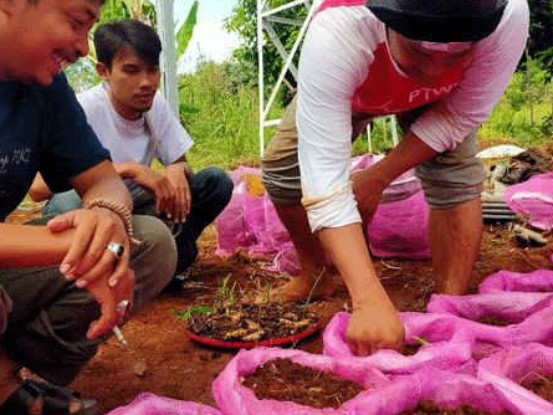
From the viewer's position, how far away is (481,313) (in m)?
1.96

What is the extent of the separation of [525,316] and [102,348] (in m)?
1.34

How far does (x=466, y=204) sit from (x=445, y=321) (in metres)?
0.67

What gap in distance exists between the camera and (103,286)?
1353mm

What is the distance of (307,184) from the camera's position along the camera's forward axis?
1706 mm

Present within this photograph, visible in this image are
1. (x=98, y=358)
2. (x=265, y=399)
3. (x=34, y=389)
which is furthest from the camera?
(x=98, y=358)

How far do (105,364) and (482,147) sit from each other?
6079 millimetres

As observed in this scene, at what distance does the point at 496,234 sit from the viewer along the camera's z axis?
339 cm

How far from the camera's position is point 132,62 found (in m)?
2.58

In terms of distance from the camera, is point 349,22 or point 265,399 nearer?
point 265,399

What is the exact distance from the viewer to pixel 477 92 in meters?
1.97

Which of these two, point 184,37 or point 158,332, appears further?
point 184,37

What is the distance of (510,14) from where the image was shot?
1740 mm

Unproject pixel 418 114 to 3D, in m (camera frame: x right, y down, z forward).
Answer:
(0.49, -0.32, 2.23)

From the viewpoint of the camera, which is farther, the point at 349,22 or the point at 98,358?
the point at 98,358

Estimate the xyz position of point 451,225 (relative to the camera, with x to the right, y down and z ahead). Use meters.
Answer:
(0.62, 0.06, 2.30)

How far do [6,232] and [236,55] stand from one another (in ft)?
29.9

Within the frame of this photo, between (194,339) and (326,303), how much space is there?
0.55 m

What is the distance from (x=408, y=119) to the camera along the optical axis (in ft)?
7.52

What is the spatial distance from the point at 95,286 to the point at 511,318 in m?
1.23

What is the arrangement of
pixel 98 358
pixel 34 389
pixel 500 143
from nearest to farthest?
pixel 34 389
pixel 98 358
pixel 500 143

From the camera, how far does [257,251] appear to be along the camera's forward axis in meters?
3.36

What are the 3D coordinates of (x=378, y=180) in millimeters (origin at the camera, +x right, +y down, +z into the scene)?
(336, -89, 2135)
